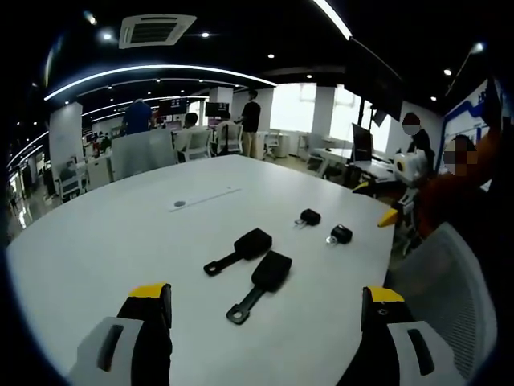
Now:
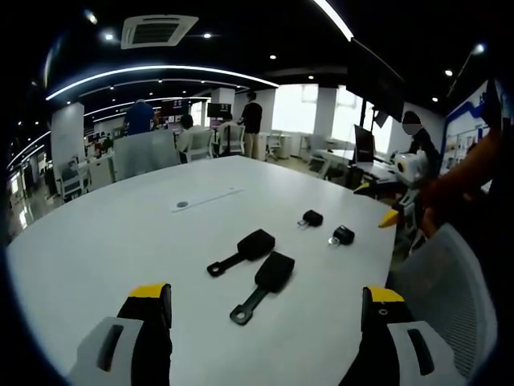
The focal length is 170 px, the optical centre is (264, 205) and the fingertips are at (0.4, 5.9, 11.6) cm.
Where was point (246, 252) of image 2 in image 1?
[243, 252]
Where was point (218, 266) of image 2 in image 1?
[215, 265]
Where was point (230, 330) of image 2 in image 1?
[227, 329]
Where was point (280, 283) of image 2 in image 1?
[277, 282]
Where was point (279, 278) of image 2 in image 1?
[277, 277]
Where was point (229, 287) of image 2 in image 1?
[226, 286]
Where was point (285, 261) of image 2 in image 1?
[282, 260]
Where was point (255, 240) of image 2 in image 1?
[252, 239]
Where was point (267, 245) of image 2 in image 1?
[264, 244]
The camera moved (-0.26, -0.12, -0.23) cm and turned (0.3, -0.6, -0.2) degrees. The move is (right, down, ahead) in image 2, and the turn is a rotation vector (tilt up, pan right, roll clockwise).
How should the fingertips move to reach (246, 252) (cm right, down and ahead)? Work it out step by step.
Same point in image 1: (243, 252)
Lens distortion: small
With the camera's turn undone = (243, 252) rotated by (-0.3, 0.6, 0.2) degrees = (245, 253)
Parallax in x = 245 − 246 = -1 px, too small to triangulate
Estimated depth ≈ 33.2 cm
Right of the camera ≈ -3.6 cm
Down from the camera ≈ 9.4 cm
Offset = (right, down, depth) − fingertips = (-3.6, 9.4, 33.2) − (0.4, 5.9, 11.6) = (-4.0, 3.5, 21.6) cm
If I closed now, would that point be between the fingertips? no
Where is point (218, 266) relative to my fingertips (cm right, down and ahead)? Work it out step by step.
Same point in image 1: (215, 265)
Lens distortion: small
With the camera's turn undone = (215, 265) rotated by (-0.3, 0.6, 0.2) degrees = (217, 266)
Parallax in x = 217 − 218 = -1 px, too small to triangulate
Estimated depth ≈ 30.8 cm
Right of the camera ≈ -8.9 cm
Down from the camera ≈ 11.8 cm
Offset = (right, down, depth) − fingertips = (-8.9, 11.8, 30.8) − (0.4, 5.9, 11.6) = (-9.3, 5.9, 19.2) cm
If I closed now, would that point be between the fingertips? no
